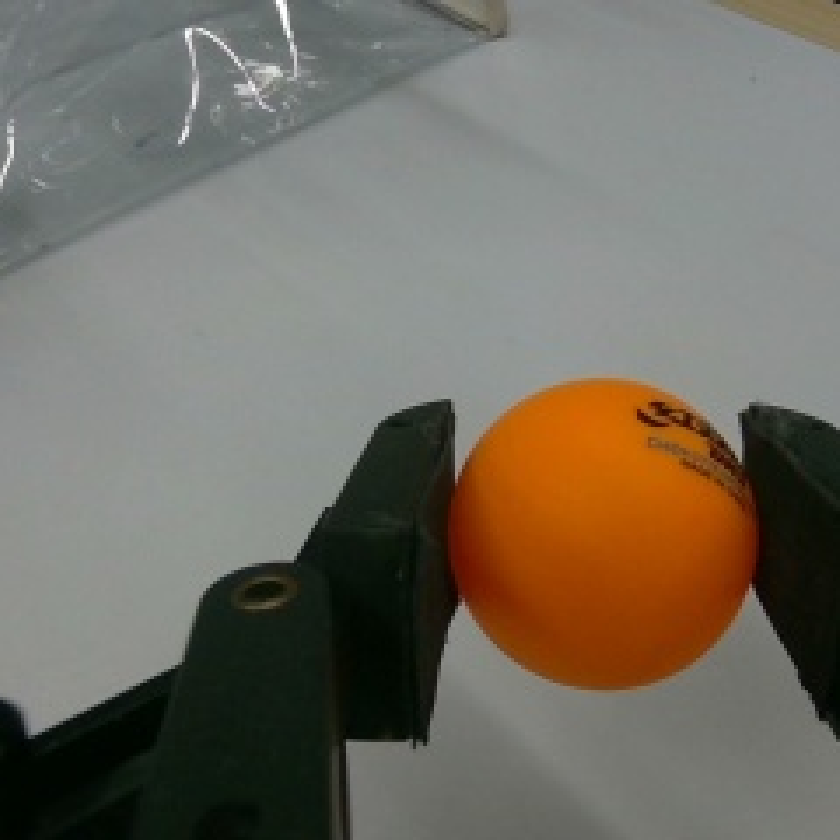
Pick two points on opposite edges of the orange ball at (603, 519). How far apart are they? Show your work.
True size ≈ 3.6 cm
Edge pixels: (603, 379), (603, 687)
Size in the image = 687 - 379 = 308 px
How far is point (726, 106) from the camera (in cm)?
31.2
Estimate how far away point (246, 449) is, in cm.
19.8
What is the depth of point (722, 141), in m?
0.296
